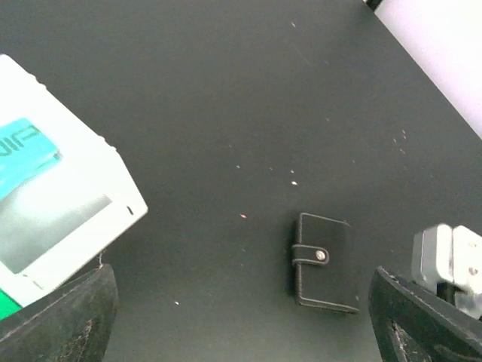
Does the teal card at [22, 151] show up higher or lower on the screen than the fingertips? Higher.
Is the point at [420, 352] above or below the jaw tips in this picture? Below.
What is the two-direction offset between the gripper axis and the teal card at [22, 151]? Left: 0.219m, down: 0.025m.
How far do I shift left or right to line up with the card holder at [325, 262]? Right: 0.089m.
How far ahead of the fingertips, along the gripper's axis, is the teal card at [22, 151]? 0.198m.
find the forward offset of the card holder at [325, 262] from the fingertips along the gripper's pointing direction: 0.184m.
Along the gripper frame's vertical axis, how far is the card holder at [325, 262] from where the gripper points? Down: 0.147m.
